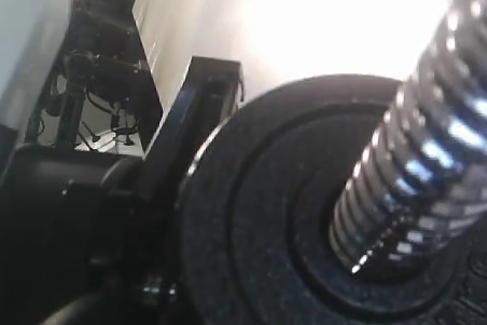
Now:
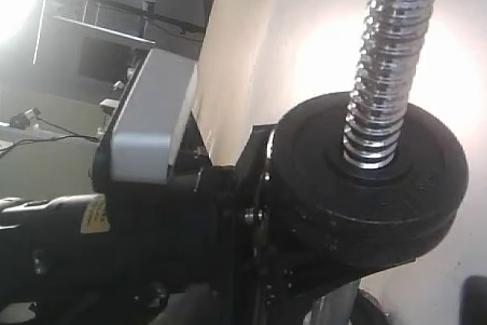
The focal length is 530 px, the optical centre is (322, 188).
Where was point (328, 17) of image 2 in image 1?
out of view
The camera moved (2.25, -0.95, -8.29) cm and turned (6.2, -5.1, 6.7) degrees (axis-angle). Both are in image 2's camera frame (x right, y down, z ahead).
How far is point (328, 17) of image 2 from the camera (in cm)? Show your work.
Match in image 1: out of view, so can't triangulate
Depth ≈ 54.1 cm
